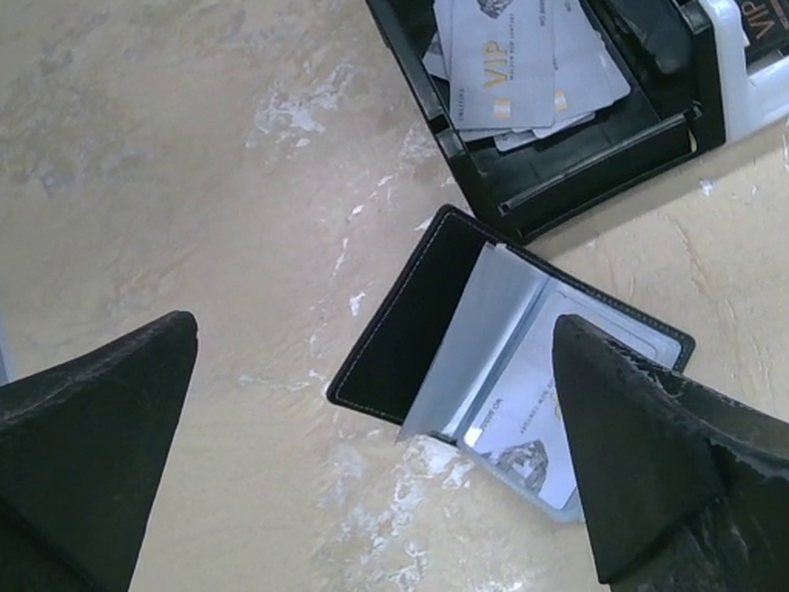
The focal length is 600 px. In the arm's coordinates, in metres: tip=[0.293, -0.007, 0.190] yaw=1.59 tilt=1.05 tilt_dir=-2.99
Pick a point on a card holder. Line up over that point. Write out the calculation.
Card holder: at (423, 313)
Spot straight below the gripper: (448, 338)
Error right in the image ~ -0.011 m
Error up in the image ~ 0.011 m
Image right, in the arm's axes = (cos(yaw), sin(yaw)) = (cos(1.59), sin(1.59)) = (-0.019, 1.000)
Image up, in the arm's axes = (-sin(yaw), cos(yaw)) = (-1.000, -0.019)
Move = error right * image right + error up * image up = -0.011 * (-0.019, 1.000) + 0.011 * (-1.000, -0.019) = (-0.011, -0.011) m
Goal = tip + move = (0.293, -0.007) + (-0.011, -0.011) = (0.282, -0.018) m
Distance to move = sqrt((-0.011)**2 + (-0.011)**2) = 0.016 m
Lined up before the move (within 0.02 m)? 0.016 < 0.02, so yes
